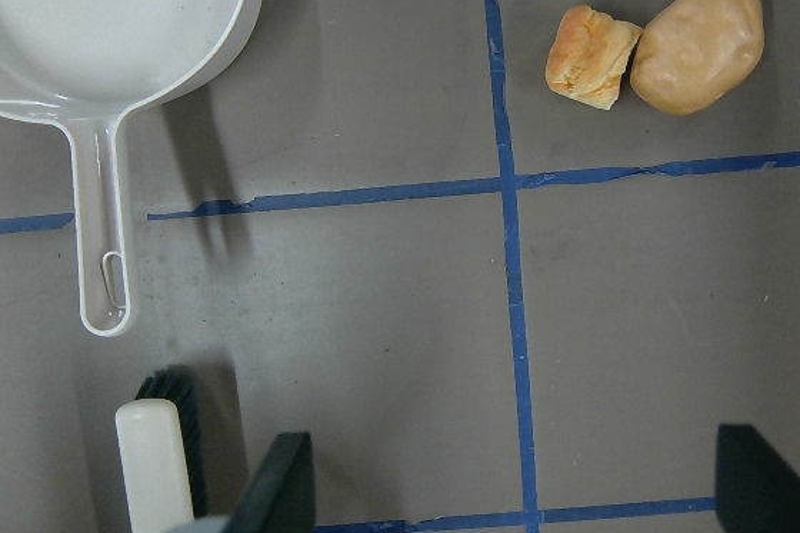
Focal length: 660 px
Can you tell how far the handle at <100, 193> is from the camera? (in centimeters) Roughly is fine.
39 cm
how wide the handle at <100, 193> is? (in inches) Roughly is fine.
1 in
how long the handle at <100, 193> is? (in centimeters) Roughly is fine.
13 cm
